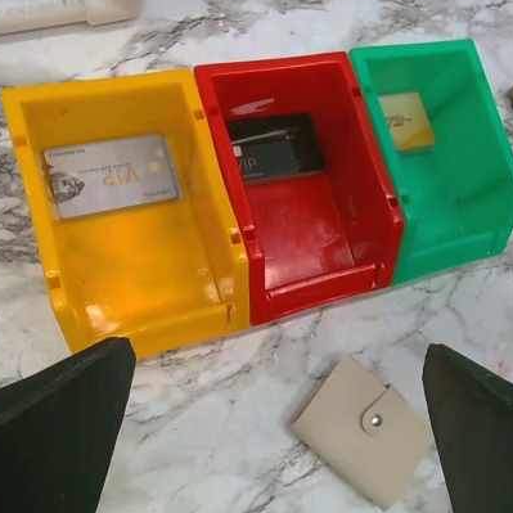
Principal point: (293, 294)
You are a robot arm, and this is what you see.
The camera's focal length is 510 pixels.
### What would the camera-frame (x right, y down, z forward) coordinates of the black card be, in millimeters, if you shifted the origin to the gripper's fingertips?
-9, -143, 269

